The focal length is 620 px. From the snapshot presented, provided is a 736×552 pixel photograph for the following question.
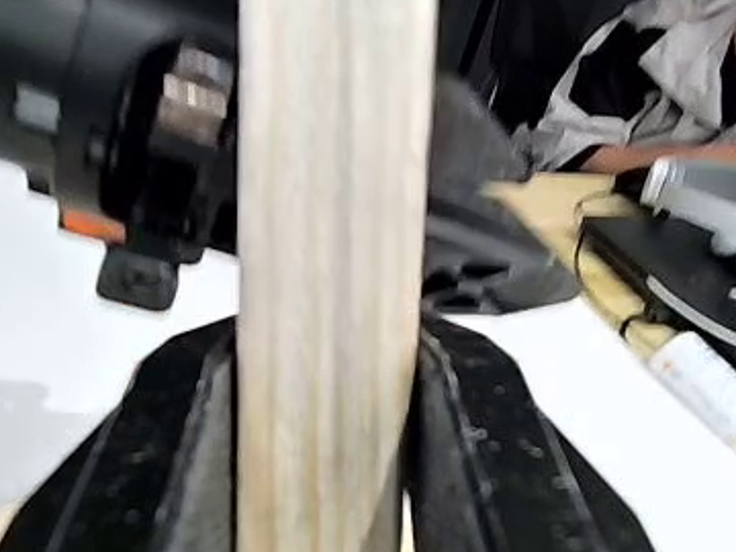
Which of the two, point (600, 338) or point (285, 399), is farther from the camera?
point (600, 338)

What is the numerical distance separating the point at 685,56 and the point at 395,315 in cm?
105.5

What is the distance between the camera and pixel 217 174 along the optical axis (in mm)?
99

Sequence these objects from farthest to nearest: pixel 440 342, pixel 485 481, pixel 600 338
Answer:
pixel 600 338 → pixel 440 342 → pixel 485 481

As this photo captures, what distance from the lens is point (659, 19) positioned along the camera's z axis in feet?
3.201

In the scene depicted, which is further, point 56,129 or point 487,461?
point 56,129

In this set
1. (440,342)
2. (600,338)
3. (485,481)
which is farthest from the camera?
(600,338)

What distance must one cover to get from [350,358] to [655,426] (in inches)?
16.00

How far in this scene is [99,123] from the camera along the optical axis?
0.097m

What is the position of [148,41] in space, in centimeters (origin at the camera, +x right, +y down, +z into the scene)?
(-3.4, -3.6, 9.5)

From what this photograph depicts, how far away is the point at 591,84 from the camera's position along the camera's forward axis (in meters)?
1.044

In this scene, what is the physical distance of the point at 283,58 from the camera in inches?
3.06

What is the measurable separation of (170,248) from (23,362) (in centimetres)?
27.2

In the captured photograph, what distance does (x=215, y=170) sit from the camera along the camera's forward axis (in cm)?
9.8

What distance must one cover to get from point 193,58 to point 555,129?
3.411 feet

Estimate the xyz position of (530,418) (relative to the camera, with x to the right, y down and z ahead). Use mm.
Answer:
(18, 16, 71)

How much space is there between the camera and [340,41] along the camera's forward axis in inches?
3.05

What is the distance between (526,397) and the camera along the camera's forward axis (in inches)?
2.96

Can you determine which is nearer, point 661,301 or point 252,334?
point 252,334

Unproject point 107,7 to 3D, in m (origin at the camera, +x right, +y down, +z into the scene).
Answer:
(-0.040, -0.041, 0.094)

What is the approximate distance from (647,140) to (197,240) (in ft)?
3.531

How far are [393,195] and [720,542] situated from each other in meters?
0.376

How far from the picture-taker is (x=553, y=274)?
0.115 m
